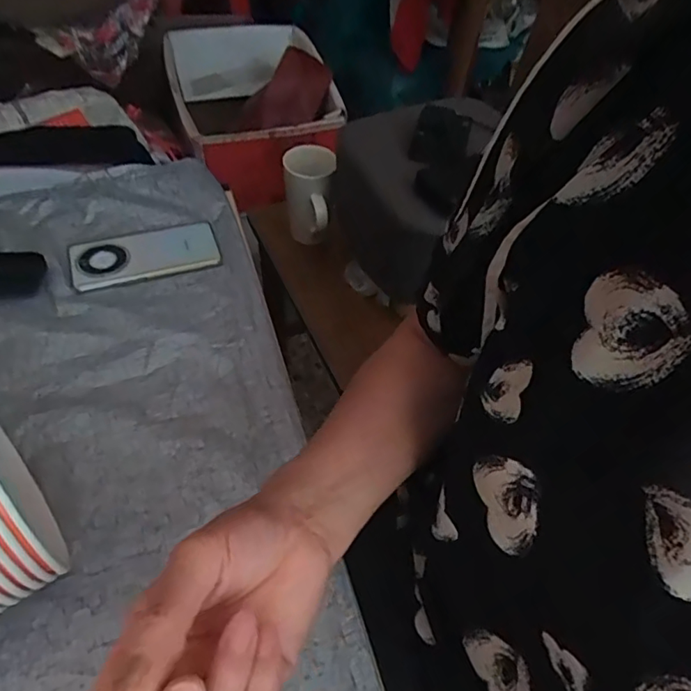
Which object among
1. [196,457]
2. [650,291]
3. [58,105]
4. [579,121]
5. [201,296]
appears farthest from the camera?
[58,105]

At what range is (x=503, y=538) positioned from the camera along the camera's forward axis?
29.1 centimetres

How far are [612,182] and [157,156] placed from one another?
3.295 ft

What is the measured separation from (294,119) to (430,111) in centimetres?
78.1

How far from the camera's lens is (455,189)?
28.24 inches

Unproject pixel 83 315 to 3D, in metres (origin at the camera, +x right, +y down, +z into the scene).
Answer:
(-0.268, -0.031, 0.554)

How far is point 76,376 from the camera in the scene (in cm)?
51.0

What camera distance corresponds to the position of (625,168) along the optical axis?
22.6 centimetres

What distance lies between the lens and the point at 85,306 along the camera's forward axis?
562 mm

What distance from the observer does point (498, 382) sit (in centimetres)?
29.1

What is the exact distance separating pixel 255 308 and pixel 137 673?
0.414 meters

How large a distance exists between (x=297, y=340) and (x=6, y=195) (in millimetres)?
756

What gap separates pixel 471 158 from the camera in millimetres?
733

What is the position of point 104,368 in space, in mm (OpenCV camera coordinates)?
(-231, 22, 520)

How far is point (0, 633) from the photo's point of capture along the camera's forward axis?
0.379 m

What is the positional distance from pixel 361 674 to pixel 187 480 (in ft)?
0.665

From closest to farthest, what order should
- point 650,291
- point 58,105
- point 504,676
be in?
point 650,291
point 504,676
point 58,105

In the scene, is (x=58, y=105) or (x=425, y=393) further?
(x=58, y=105)

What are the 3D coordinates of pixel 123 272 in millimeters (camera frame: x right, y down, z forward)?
(-245, -80, 599)

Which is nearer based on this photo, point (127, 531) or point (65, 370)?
point (127, 531)

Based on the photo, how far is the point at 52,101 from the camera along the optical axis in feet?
3.412

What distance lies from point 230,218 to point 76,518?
1.297 feet
